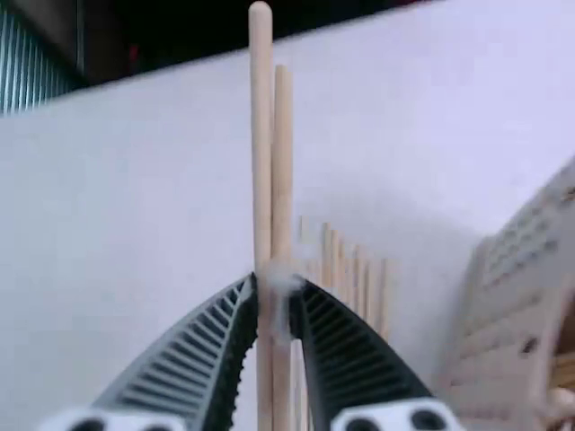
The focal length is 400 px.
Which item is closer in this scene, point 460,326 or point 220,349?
point 220,349

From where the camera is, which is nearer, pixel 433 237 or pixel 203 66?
pixel 433 237

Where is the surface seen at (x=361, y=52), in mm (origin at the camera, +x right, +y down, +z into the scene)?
(67, -149, 372)

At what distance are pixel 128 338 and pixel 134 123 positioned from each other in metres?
0.191

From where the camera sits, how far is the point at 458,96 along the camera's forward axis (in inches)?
13.61

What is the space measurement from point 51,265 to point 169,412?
0.998 feet

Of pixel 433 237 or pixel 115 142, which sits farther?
pixel 115 142

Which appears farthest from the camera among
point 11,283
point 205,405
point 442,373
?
point 11,283

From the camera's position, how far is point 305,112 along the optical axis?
358mm

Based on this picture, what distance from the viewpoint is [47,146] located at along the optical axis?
1.231ft

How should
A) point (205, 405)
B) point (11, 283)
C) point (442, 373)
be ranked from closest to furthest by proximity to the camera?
point (205, 405) → point (442, 373) → point (11, 283)

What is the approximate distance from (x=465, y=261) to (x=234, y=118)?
0.736 feet

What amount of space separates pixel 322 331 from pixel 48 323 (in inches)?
11.39

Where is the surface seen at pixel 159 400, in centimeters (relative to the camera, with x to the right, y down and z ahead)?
(-2.6, 3.7, 8.2)

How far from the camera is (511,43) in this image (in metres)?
0.356

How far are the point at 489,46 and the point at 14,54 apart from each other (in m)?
0.964

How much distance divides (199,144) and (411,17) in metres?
0.228

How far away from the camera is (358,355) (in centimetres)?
9.7

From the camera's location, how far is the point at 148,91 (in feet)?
1.264

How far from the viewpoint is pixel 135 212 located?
34.1cm

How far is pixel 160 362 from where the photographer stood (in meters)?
0.092

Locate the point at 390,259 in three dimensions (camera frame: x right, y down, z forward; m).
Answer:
(0.076, 0.033, 0.303)

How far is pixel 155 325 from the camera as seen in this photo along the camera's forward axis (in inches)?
12.00
